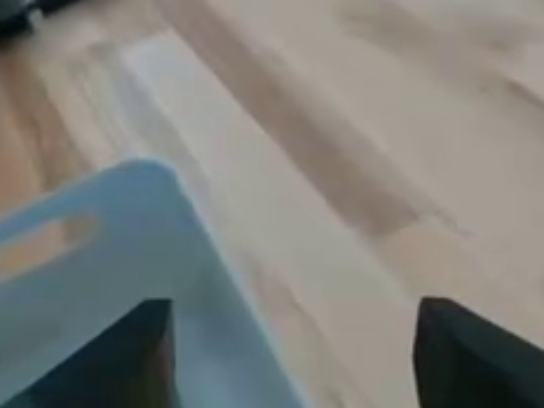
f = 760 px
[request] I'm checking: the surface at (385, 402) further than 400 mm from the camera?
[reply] Nope.
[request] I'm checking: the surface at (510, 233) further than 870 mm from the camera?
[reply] Nope.
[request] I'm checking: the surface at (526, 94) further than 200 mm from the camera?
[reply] Yep.
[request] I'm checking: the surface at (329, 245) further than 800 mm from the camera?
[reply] Nope.
